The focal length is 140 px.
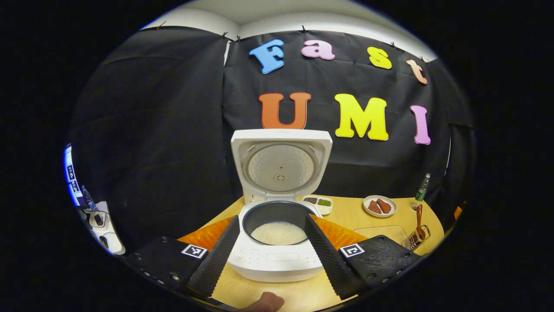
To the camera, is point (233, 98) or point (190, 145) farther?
point (233, 98)

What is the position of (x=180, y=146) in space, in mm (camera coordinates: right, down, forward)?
(-523, -74, 619)

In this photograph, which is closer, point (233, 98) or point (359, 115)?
point (359, 115)

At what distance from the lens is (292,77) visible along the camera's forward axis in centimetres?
69.9

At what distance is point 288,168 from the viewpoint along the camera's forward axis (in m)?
0.310

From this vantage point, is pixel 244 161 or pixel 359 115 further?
pixel 359 115

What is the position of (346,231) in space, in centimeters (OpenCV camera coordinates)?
(6.3, 7.5, 9.7)

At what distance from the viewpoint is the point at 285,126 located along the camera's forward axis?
30.43 inches

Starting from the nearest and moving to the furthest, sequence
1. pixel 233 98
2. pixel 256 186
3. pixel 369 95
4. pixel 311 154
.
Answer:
1. pixel 311 154
2. pixel 256 186
3. pixel 369 95
4. pixel 233 98

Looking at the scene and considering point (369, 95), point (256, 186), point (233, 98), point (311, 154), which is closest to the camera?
point (311, 154)

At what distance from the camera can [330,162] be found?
73.0 centimetres

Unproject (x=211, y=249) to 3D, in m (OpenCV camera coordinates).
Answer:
(-0.047, 0.075, 0.071)

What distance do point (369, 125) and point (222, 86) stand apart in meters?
0.964

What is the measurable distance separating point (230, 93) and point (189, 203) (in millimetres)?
831

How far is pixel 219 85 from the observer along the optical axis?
0.722 m

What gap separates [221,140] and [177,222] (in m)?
0.674

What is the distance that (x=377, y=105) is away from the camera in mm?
597

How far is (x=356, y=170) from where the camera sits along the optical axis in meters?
0.692

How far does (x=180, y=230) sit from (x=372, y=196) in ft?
3.843

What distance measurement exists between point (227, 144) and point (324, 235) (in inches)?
34.05

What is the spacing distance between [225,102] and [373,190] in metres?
1.128

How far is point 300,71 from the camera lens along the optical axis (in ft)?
2.221

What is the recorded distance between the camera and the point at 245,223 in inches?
11.34
